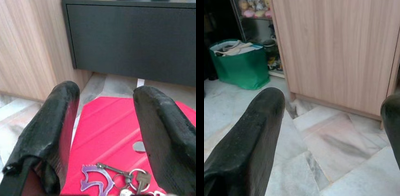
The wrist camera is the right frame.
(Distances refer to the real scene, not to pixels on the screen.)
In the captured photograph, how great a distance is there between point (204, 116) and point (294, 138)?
0.61 meters

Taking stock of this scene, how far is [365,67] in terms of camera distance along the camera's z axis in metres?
0.78

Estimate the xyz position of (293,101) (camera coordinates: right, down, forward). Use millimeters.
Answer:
(-52, 22, 1204)

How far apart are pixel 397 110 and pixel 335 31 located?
73.8 cm

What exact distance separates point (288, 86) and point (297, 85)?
0.243ft

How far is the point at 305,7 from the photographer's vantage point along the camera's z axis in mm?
771

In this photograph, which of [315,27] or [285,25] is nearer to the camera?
[315,27]

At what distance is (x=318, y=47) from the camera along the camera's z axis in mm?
850

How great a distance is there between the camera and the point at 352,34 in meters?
0.73

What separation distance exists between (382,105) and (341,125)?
922mm

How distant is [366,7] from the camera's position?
2.097 feet

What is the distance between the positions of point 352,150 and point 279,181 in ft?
1.16

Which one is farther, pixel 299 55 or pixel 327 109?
pixel 327 109

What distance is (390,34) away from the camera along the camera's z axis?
649mm

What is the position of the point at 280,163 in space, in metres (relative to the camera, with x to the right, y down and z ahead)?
(-0.094, 0.298, 0.877)

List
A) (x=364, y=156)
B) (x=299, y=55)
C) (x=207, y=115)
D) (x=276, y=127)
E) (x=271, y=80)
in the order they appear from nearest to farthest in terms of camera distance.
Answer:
(x=276, y=127), (x=364, y=156), (x=299, y=55), (x=207, y=115), (x=271, y=80)

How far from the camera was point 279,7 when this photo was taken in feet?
2.74

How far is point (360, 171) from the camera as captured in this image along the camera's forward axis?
791mm

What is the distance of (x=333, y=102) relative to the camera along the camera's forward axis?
1.01 m

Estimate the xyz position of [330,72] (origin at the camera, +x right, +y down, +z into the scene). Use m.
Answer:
(0.139, -0.125, 0.898)

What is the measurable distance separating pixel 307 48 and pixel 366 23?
0.31 metres

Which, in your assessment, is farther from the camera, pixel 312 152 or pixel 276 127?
pixel 312 152

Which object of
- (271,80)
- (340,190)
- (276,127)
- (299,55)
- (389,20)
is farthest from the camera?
(271,80)
